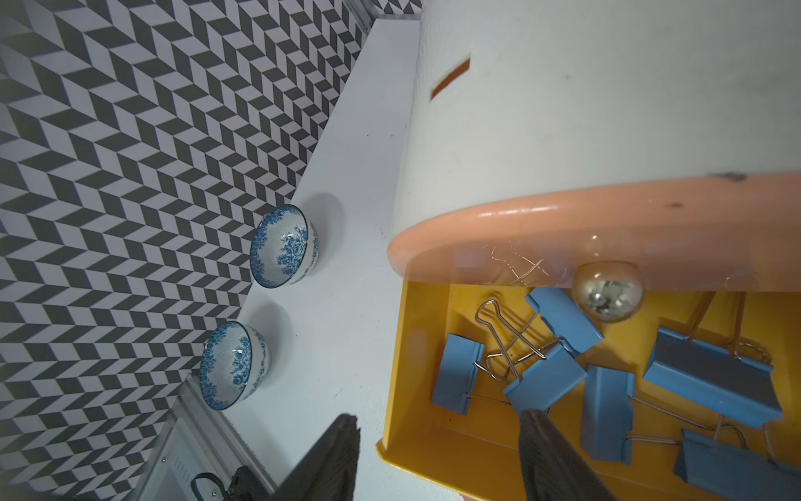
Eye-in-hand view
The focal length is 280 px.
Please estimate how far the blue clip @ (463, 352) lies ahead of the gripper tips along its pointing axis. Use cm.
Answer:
Approximately 10.7 cm.
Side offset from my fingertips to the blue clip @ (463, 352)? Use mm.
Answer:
About 32 mm right.
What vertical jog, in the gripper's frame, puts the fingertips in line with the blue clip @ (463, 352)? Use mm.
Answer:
Shift 72 mm down.
